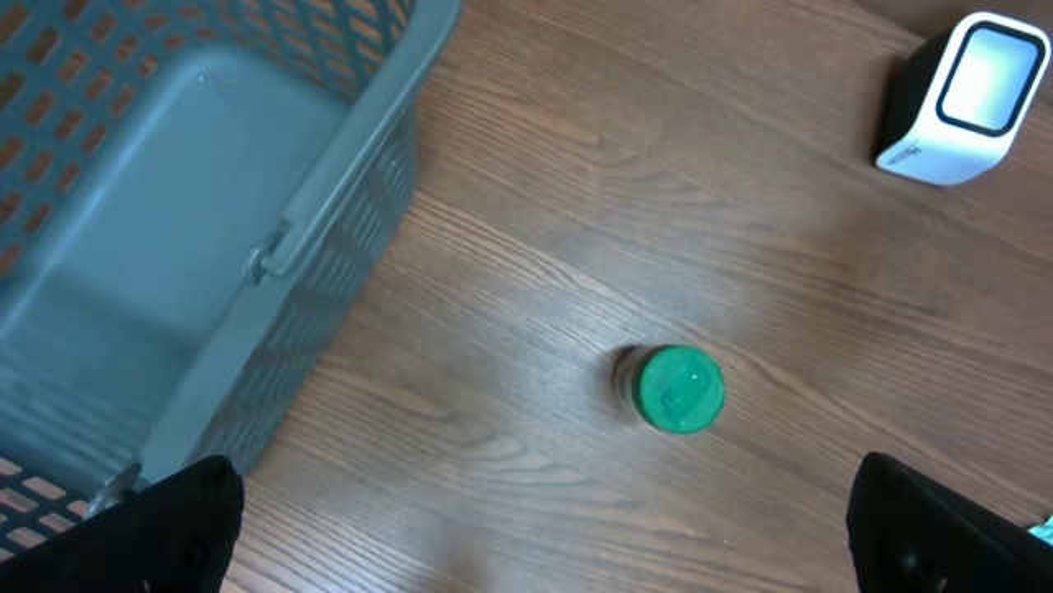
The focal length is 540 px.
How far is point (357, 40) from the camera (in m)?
0.35
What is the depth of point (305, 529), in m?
0.44
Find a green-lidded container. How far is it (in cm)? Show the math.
Position in the image: (667, 376)
Edge pixels: (669, 345), (669, 432)
Apparent size = 432 - 345 = 87 px
Real size ≈ 6.4 cm
Distance = focal length · real size / apparent size = 540 · 6.4 / 87 = 39.7 cm
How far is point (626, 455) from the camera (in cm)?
47.0
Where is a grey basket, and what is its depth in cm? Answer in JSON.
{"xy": [209, 121], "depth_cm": 46.8}
